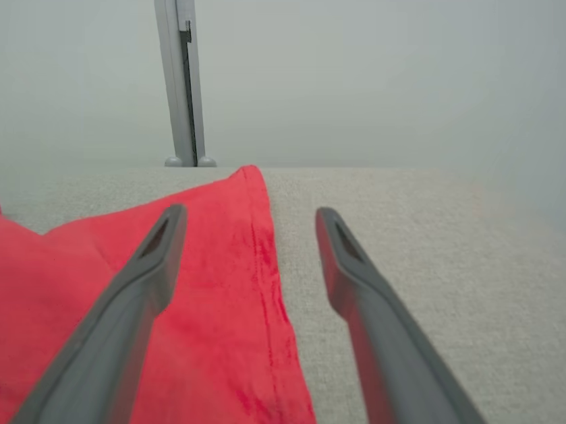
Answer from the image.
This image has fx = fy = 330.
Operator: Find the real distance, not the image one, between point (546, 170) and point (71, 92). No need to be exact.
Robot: Roughly 100 centimetres
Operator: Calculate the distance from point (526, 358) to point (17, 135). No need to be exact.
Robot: Roughly 85 centimetres
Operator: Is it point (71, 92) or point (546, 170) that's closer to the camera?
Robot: Point (71, 92)
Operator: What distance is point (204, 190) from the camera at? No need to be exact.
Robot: Roughly 30 centimetres
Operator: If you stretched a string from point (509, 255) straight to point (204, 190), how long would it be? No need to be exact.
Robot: Roughly 27 centimetres
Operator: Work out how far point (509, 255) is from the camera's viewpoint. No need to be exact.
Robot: Roughly 28 centimetres
